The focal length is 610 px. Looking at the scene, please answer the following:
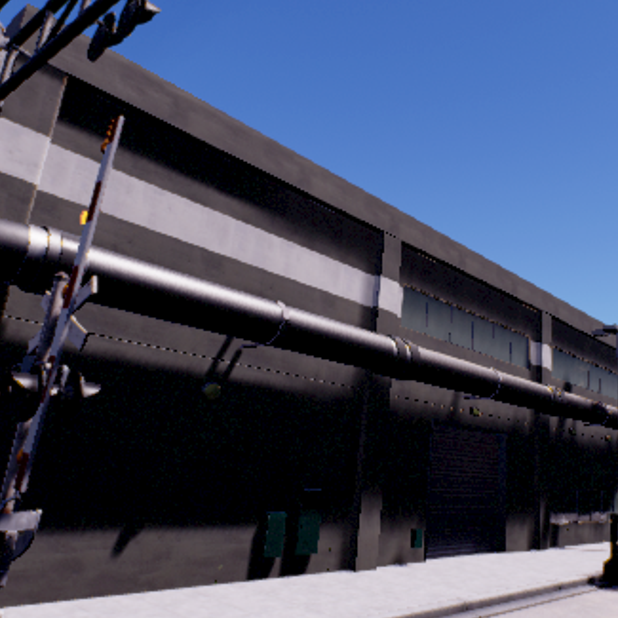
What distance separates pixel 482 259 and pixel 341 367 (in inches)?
344

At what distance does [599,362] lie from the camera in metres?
31.0

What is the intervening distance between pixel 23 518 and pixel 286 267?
946 cm

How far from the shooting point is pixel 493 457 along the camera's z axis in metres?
23.4

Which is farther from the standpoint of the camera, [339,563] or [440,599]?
[339,563]

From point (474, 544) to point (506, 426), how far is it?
4.62 metres

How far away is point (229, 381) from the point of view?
15.1m

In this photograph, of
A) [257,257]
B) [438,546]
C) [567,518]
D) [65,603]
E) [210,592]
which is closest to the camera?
[65,603]

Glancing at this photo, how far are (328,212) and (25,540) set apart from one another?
11.8m

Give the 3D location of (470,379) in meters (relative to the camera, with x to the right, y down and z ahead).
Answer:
(5.42, 2.29, 19.72)

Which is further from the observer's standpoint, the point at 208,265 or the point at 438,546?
the point at 438,546

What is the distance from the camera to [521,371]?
82.3ft

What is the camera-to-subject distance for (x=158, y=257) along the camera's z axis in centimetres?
1412

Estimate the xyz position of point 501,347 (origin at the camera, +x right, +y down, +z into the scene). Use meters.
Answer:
(7.98, 1.53, 24.32)

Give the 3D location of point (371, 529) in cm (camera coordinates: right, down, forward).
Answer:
(191, 625, 1770)

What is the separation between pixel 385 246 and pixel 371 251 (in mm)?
495

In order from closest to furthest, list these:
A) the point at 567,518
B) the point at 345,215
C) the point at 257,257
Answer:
the point at 257,257
the point at 345,215
the point at 567,518

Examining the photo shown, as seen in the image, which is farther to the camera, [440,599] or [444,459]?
[444,459]

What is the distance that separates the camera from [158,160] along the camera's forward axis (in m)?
14.3

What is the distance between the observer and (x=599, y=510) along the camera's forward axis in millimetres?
29437

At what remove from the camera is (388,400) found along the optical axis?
18.7 m

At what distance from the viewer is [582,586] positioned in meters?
18.3

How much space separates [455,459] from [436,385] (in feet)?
13.3
